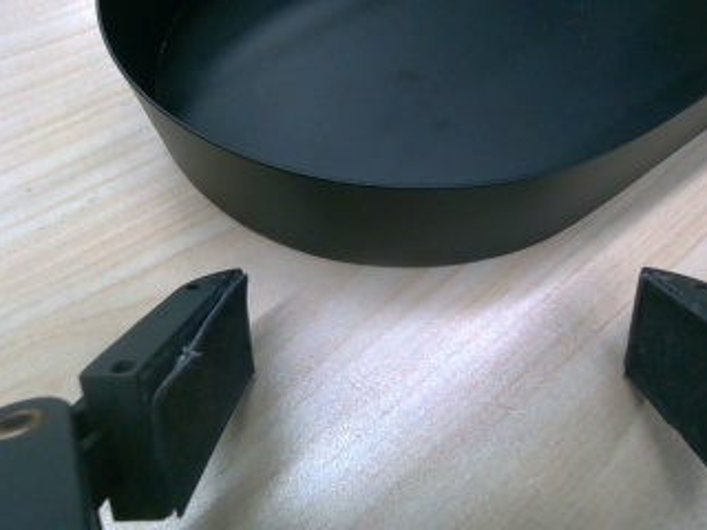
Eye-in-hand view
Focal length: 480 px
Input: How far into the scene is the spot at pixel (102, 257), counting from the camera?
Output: 11.9 centimeters
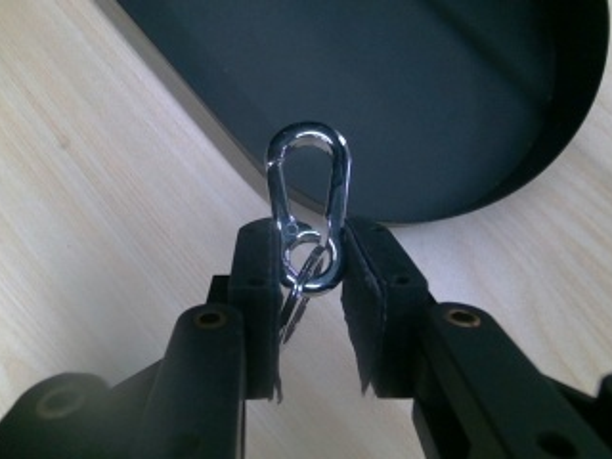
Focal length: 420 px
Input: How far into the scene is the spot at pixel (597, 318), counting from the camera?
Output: 18.6 centimeters
